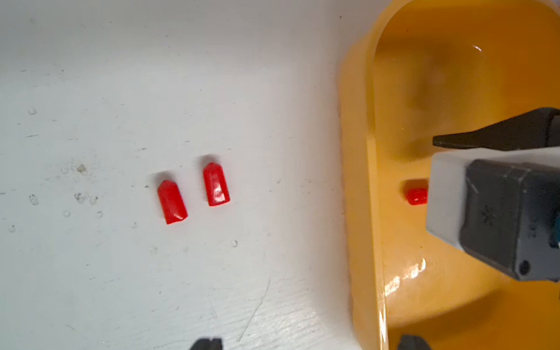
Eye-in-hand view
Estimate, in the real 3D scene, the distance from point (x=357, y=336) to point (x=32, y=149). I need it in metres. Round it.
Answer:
0.23 metres
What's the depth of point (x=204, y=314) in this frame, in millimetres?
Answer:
262 millimetres
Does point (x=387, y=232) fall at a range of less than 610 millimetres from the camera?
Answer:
yes
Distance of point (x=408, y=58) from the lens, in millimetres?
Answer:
279 millimetres
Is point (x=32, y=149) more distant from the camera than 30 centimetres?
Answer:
no
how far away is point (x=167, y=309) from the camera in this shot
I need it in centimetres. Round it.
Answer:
26 centimetres
